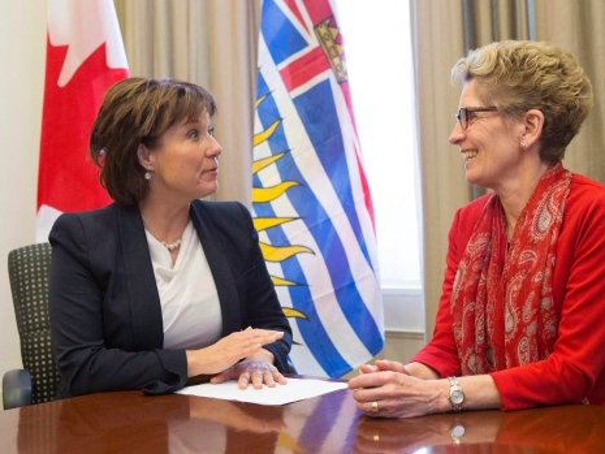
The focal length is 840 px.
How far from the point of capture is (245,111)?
359 cm

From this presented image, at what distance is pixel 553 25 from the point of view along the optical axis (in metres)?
2.65

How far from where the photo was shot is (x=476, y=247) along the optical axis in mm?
1864

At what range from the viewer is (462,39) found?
9.52ft

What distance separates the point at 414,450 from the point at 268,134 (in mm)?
1949

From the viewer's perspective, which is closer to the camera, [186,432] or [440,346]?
[186,432]

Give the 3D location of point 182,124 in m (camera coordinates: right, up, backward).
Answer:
(-0.32, 0.28, -2.30)

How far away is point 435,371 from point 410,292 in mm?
1469

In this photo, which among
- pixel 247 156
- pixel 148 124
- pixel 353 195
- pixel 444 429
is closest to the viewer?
pixel 444 429

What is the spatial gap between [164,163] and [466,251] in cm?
87

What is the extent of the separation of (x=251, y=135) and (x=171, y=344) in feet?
5.40

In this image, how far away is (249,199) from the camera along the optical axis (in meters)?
3.59

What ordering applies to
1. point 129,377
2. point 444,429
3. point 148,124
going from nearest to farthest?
point 444,429
point 129,377
point 148,124

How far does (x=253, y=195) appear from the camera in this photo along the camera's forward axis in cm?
303

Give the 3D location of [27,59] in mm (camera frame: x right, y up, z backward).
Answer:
(-1327, 813, -4129)

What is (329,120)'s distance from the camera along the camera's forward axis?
300 cm

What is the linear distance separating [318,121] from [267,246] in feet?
1.58

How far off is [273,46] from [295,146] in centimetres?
38

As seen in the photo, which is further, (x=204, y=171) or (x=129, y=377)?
(x=204, y=171)

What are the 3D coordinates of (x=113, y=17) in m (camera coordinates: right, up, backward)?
(-0.76, 0.84, -3.42)

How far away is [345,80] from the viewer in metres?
3.03

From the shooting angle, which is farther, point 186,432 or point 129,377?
point 129,377

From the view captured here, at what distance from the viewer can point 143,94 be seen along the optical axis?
2259 mm
